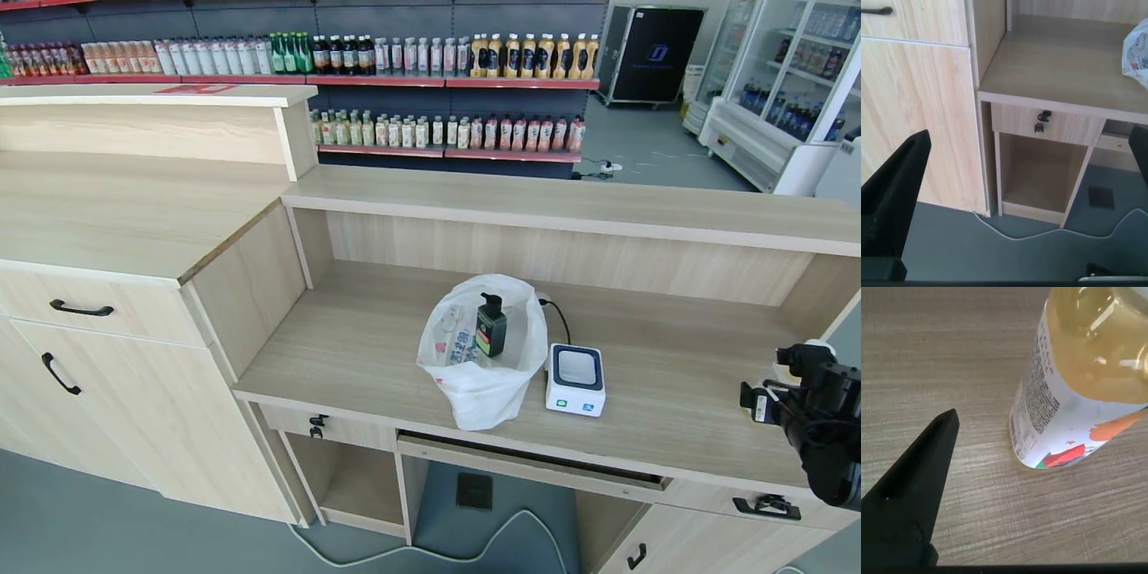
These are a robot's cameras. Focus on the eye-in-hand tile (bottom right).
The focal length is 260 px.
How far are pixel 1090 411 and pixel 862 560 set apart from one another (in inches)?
3.45

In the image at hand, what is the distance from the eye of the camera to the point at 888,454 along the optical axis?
0.656 ft

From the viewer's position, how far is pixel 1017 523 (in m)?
0.19

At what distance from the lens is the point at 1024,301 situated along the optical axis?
276 millimetres

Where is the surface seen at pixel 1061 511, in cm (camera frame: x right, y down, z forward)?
(4.4, 6.3, 19.9)

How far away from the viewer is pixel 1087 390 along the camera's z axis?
0.312ft

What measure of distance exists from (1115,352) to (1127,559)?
0.18 m

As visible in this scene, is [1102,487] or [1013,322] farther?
[1013,322]

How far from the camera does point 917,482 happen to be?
83 mm

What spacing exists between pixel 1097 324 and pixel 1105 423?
47 millimetres

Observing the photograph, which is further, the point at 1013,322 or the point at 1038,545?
the point at 1013,322

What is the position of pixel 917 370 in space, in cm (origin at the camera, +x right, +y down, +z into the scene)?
(-7.1, -5.0, 22.8)

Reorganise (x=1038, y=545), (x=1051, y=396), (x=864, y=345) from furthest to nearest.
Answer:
(x=864, y=345) → (x=1038, y=545) → (x=1051, y=396)

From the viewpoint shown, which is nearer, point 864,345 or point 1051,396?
point 1051,396

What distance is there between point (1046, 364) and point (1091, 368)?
0.94 inches

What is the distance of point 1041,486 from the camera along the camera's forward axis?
20.4 cm

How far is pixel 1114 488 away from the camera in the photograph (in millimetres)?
210

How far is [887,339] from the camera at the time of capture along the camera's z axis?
23.5 centimetres

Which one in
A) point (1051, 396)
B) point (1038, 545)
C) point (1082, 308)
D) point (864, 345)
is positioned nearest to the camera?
point (1082, 308)

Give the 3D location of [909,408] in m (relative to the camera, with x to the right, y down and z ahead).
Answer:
(-0.073, -0.017, 0.214)

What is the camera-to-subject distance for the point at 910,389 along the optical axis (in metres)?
0.22

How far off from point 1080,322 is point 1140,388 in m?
0.03

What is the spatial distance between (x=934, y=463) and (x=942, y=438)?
0.037 feet
